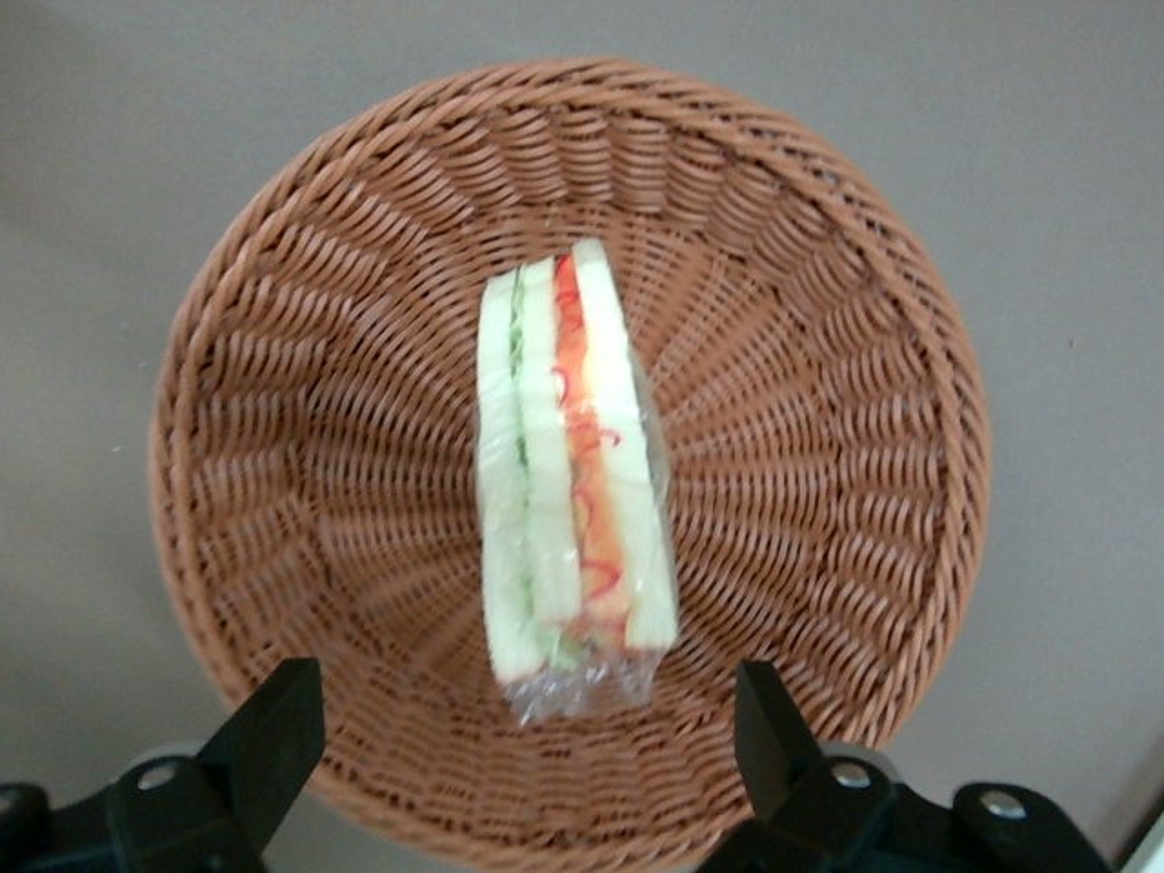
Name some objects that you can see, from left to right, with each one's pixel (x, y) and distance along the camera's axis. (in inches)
1. wrapped sandwich: [579, 590]; 7.0 in
2. brown wicker basket: [815, 375]; 11.1 in

